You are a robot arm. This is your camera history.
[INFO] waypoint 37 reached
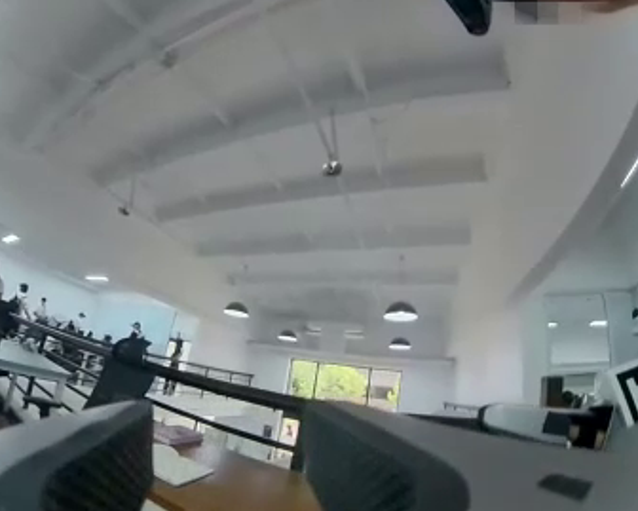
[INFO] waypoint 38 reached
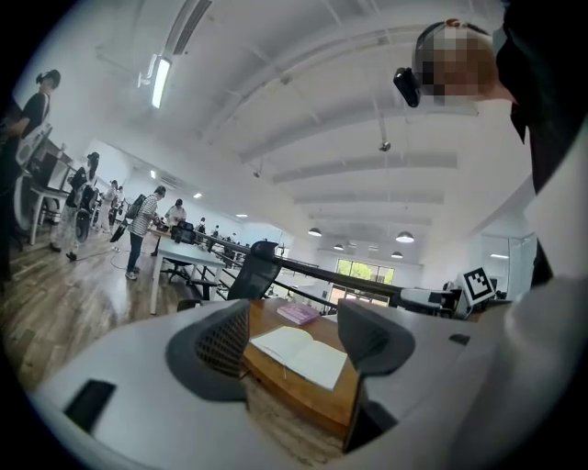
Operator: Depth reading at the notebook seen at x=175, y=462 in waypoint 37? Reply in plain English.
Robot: The notebook seen at x=175, y=462 in waypoint 37 has a depth from the camera of 2.4 ft.
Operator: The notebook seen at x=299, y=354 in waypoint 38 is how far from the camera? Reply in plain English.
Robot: The notebook seen at x=299, y=354 in waypoint 38 sits 1.2 ft from the camera.
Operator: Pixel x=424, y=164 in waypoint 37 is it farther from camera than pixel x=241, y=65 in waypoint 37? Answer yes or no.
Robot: Yes
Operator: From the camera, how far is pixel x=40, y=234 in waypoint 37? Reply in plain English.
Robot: Pixel x=40, y=234 in waypoint 37 lies at roughly 9.5 ft from the camera.
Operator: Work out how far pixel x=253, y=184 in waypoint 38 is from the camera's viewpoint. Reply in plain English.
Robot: Seen from the camera, pixel x=253, y=184 in waypoint 38 lies at a depth of 14.7 ft.
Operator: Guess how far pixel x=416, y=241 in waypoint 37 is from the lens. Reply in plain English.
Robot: Measured from the camera, pixel x=416, y=241 in waypoint 37 is 16.7 ft away.
